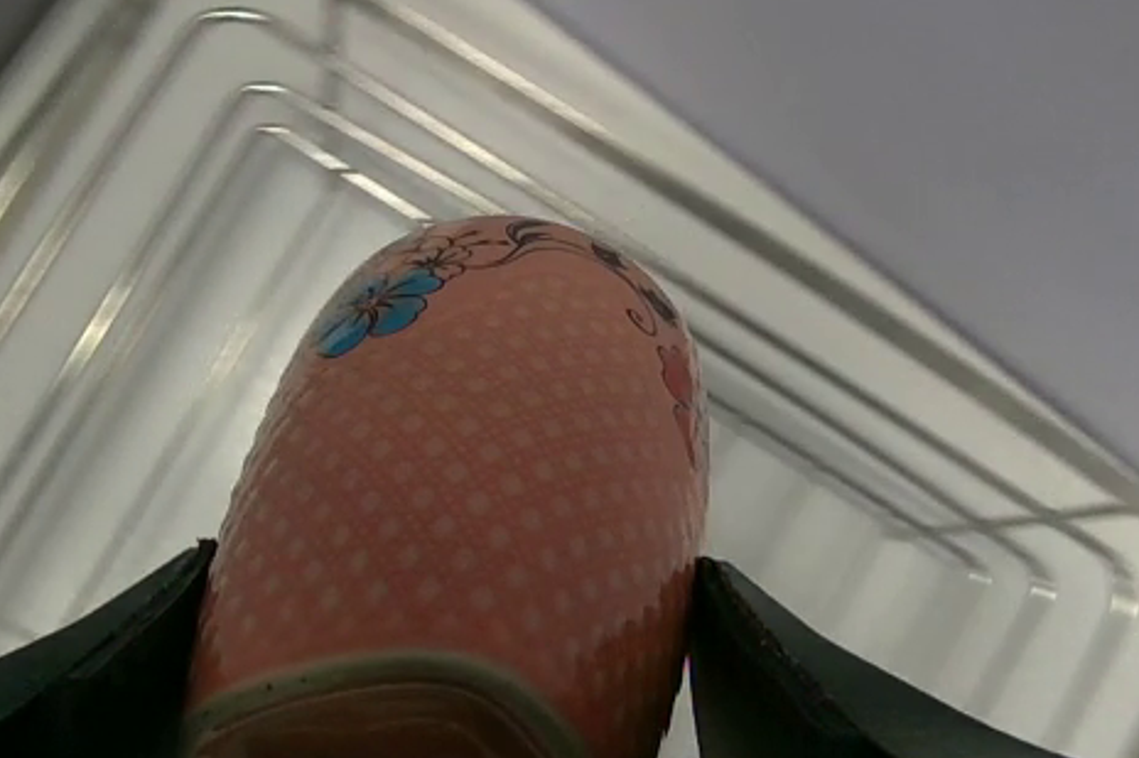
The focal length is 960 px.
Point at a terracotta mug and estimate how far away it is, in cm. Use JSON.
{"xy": [443, 651], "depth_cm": 10.6}
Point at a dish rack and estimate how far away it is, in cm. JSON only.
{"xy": [33, 418], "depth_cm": 31.2}
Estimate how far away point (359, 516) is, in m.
0.117
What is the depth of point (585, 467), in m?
0.128
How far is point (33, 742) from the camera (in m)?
0.085
